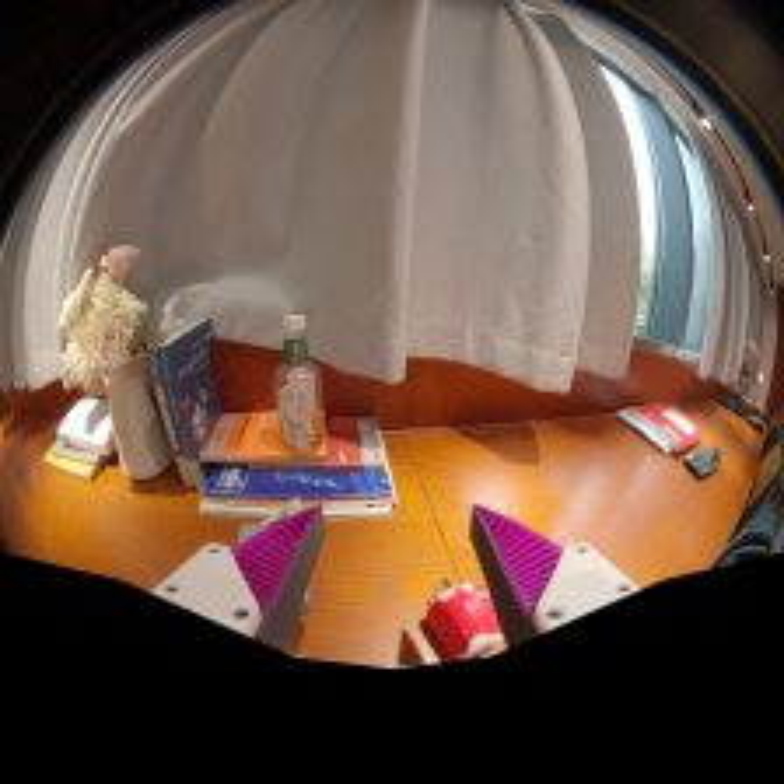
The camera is 0.333 m above the table.
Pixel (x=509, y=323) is 0.247 m above the table.
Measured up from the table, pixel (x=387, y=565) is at 0.000 m.
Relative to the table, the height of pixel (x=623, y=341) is 0.247 m.
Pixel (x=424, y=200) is 0.444 m above the table.
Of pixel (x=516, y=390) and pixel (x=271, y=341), pixel (x=271, y=341) is higher.
